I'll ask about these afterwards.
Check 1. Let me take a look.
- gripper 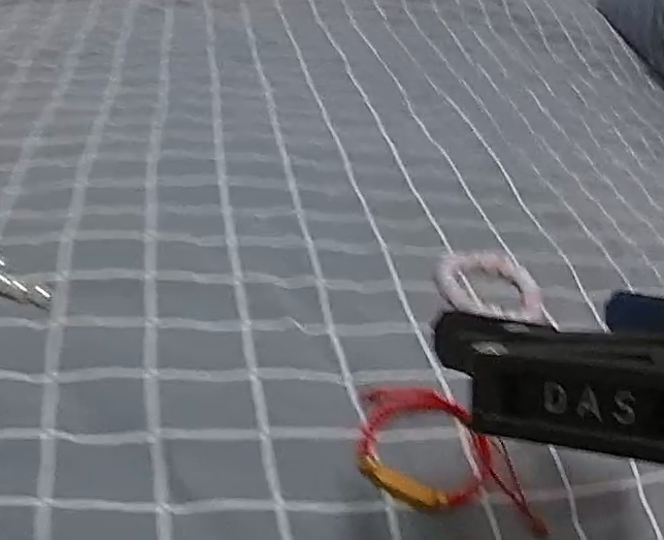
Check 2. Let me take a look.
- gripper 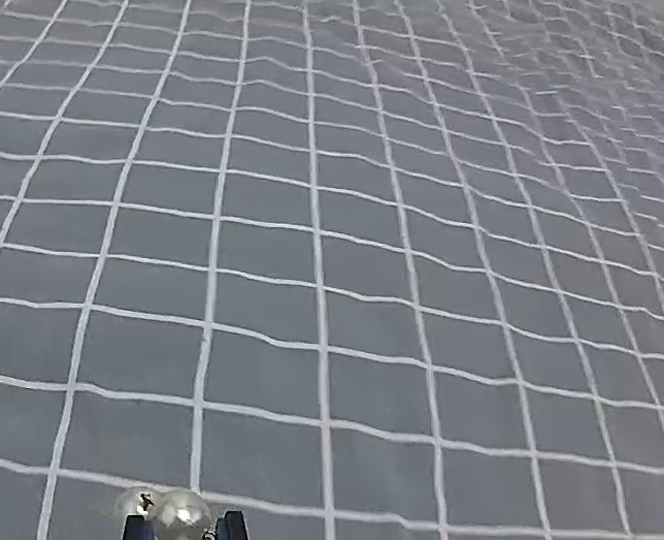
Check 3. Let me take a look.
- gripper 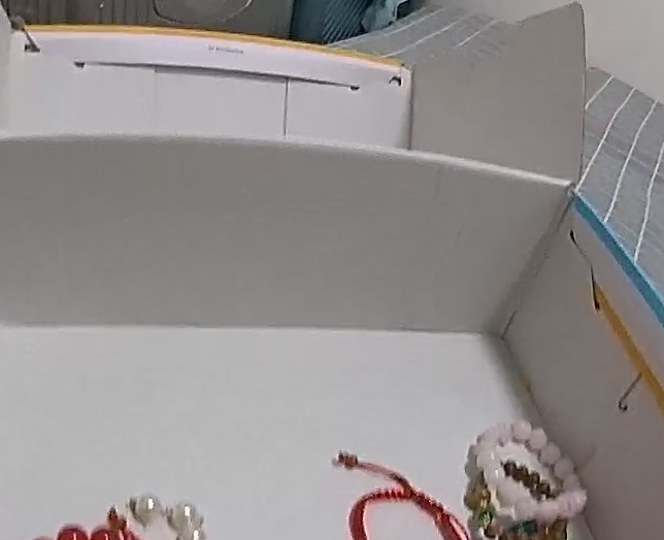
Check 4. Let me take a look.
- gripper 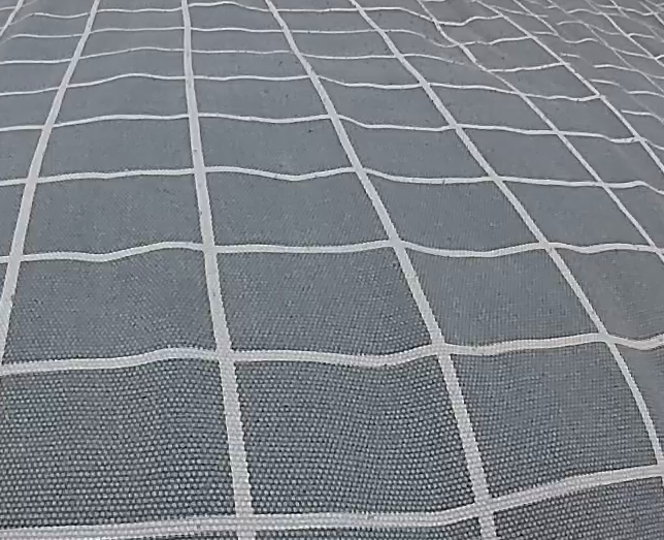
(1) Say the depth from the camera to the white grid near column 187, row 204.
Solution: That's 172 millimeters.
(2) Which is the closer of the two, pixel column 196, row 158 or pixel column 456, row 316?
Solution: The nearer one is pixel column 456, row 316.
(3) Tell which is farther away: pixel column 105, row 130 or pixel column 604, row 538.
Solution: Farther: pixel column 105, row 130
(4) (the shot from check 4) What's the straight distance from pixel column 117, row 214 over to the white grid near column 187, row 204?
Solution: It's about 19 millimeters.
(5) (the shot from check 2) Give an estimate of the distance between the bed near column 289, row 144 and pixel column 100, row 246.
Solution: Looks like 142 millimeters.
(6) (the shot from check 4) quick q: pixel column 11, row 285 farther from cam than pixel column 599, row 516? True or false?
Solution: true
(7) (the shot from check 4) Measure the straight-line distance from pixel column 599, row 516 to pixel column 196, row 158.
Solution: Looks like 148 millimeters.
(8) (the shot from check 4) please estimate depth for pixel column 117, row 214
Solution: That's 164 millimeters.
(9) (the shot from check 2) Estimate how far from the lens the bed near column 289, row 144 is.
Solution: Close to 376 millimeters.
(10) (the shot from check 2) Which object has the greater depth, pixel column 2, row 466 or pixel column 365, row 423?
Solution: Pixel column 365, row 423, by depth.
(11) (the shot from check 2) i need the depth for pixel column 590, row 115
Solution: Approximately 578 millimeters.
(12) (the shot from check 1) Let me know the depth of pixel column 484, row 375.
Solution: Pixel column 484, row 375 sits about 143 millimeters away.
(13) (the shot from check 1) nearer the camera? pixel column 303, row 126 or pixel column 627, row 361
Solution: The closer one is pixel column 627, row 361.
